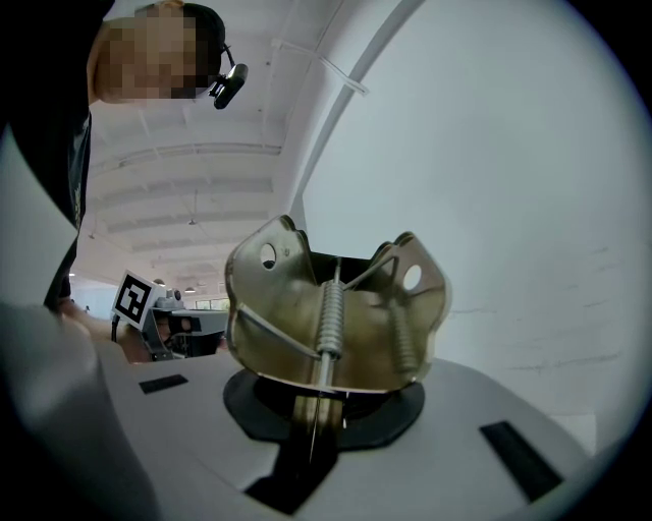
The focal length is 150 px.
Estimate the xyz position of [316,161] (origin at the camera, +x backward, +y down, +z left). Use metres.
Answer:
(-1.106, -0.766, 0.091)

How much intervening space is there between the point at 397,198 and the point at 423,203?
0.342ft

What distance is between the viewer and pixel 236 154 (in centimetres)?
199.0

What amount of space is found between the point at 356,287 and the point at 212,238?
590.1cm

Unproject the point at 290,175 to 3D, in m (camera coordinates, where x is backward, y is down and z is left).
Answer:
(-1.788, -1.040, 0.468)

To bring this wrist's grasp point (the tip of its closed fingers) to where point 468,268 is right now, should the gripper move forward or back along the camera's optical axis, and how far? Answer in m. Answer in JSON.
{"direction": "forward", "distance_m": 0.193}

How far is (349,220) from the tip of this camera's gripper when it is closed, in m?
0.720

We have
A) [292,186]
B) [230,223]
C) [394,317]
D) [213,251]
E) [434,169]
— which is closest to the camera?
[394,317]

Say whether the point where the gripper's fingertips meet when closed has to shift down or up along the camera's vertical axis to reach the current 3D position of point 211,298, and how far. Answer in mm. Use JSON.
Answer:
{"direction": "down", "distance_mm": 1640}

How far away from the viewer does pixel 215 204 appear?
3209 mm

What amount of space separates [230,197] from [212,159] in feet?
3.921

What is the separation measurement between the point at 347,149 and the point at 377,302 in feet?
2.880

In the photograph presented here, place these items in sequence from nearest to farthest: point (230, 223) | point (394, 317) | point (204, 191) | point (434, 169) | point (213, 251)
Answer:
point (394, 317) → point (434, 169) → point (204, 191) → point (230, 223) → point (213, 251)

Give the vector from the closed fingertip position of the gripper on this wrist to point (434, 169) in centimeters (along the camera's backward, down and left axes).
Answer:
(-24.4, -30.4, -31.2)

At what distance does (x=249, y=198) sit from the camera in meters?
3.483

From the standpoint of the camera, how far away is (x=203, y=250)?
4.782m

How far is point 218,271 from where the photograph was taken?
547.1 centimetres

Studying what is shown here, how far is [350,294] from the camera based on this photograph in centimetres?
11.0

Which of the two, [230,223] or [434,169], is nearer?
[434,169]

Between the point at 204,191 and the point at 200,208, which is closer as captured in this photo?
the point at 204,191

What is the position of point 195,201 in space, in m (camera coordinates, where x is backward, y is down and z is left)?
(-2.860, -1.315, 3.154)

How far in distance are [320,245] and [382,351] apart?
1089 mm

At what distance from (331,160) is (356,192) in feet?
1.265

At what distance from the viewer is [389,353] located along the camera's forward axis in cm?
7.4

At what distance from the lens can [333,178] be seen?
89.4cm

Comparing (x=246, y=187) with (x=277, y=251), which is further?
(x=246, y=187)

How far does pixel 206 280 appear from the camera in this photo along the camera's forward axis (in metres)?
5.272
